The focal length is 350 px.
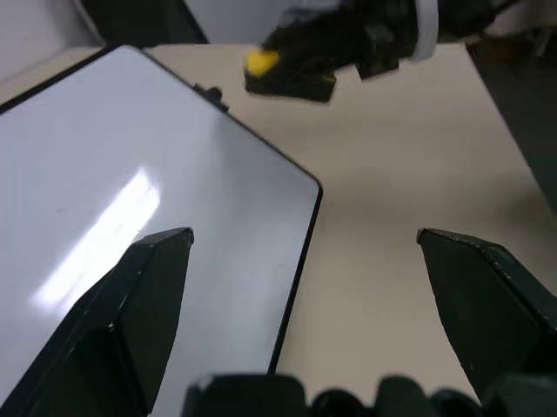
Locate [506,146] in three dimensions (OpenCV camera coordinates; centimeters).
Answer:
(22.7, -6.4, 33.7)

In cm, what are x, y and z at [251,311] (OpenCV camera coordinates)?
(-1.5, 5.8, 19.6)

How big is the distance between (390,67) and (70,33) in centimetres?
86.0

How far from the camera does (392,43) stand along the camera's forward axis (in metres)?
0.206

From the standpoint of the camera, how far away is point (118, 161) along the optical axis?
198 millimetres

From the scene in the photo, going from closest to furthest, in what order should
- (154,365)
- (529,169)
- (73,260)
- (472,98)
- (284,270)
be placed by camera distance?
(154,365), (73,260), (284,270), (529,169), (472,98)

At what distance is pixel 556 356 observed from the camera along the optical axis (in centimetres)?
5.8

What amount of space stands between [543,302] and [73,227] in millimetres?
181

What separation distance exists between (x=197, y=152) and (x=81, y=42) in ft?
2.664

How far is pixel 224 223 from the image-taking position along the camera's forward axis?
217 millimetres

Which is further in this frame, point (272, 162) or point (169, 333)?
point (272, 162)

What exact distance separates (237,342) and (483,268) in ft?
0.459

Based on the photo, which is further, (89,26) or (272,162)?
(89,26)

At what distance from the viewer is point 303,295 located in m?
0.230

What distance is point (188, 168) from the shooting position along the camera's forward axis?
0.224 metres

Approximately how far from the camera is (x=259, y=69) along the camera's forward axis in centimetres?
24.1

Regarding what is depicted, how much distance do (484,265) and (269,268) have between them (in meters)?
0.156

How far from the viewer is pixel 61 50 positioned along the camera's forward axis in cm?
77.4

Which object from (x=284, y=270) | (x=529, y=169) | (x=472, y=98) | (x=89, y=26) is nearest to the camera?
(x=284, y=270)

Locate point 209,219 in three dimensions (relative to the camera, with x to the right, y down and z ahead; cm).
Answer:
(-4.3, 0.6, 21.2)

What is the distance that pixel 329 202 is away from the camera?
0.964 ft

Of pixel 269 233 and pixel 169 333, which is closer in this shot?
pixel 169 333

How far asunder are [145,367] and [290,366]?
146mm
